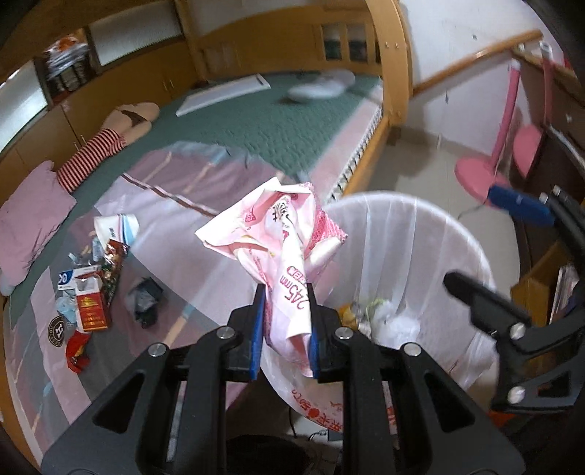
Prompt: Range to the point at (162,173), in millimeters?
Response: 545 mm

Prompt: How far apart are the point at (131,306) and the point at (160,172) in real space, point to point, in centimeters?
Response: 42.9 cm

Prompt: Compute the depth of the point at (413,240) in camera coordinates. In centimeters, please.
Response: 28.0 cm

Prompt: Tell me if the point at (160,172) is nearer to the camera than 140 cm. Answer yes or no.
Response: Yes

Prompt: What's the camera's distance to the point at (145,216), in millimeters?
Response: 433 mm

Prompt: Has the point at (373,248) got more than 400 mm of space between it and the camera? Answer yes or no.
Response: No

